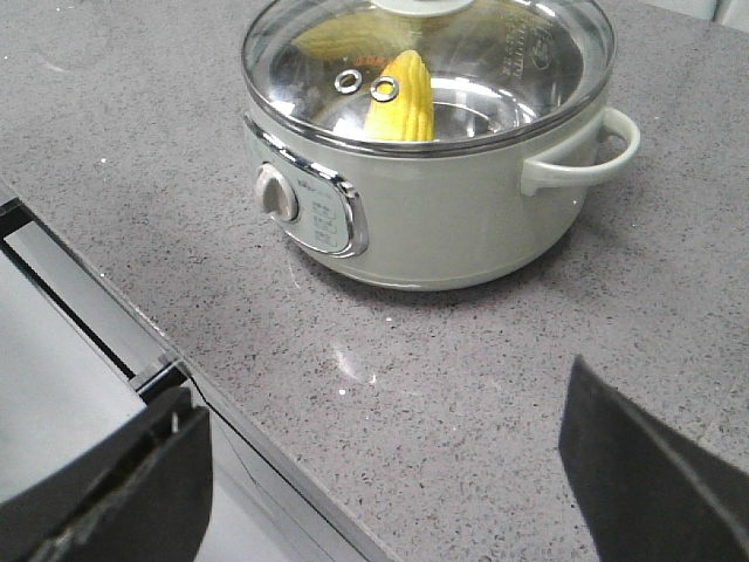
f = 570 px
**distance left right from fingers to the pot at <445, 223>? [mm] Digits only. Use signs: + is right.**
39

**If the end effector travels 500 millimeters straight along where it's pointed, does it stop short of the pot at <445, 223>?**
Nope.

